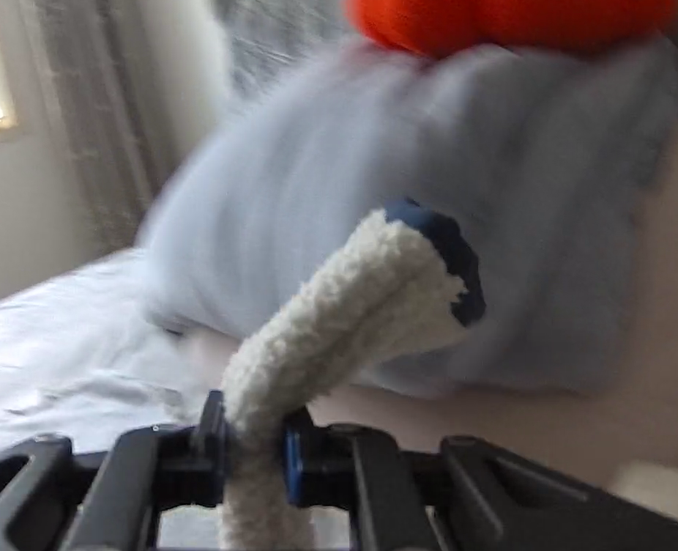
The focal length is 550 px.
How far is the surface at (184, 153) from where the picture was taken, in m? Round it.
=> 2.33
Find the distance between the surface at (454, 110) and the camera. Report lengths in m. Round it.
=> 0.32
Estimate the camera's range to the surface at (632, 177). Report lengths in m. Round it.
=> 0.36
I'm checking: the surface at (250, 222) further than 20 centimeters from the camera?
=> yes
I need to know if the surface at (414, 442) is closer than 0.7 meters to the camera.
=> yes
